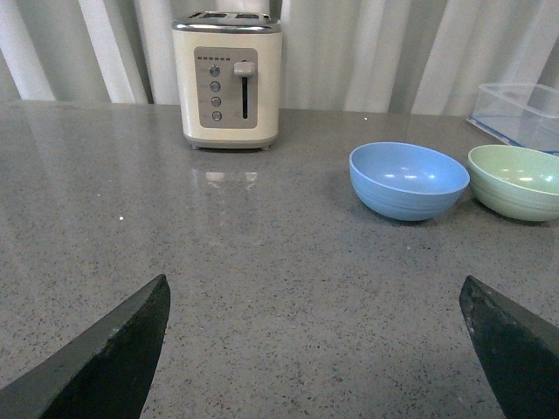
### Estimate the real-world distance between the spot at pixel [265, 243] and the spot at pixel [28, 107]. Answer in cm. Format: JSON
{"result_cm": 67.2}

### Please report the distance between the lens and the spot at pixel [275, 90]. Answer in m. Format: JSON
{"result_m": 0.502}

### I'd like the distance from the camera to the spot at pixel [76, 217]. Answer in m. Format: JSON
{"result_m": 0.382}

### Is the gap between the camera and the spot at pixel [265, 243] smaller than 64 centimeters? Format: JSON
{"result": true}

